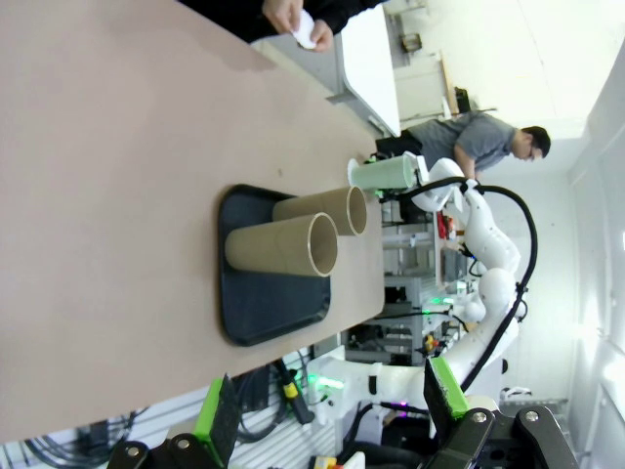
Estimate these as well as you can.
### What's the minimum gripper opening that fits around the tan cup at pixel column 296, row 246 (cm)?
7.1 centimeters

